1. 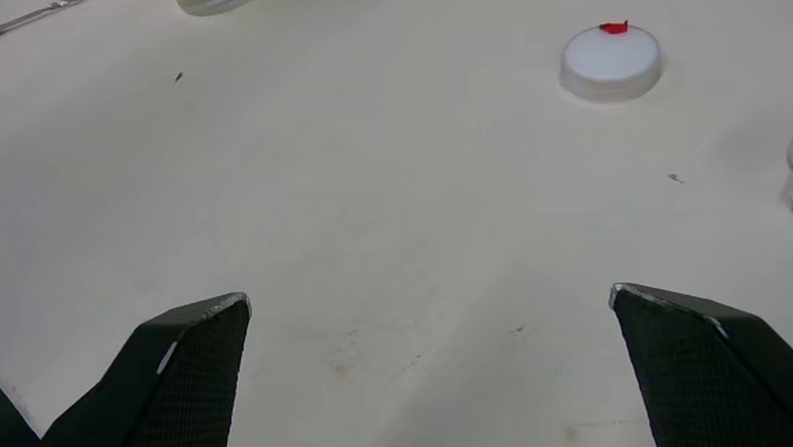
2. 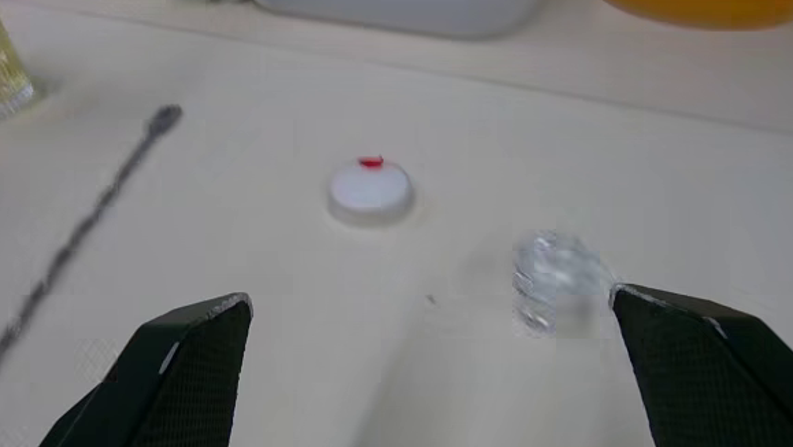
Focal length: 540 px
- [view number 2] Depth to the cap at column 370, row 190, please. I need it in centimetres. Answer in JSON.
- {"answer_cm": 24.7}
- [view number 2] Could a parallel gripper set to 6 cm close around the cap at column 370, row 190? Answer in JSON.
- {"answer": true}
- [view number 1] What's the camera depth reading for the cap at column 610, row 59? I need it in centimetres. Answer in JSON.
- {"answer_cm": 22.6}
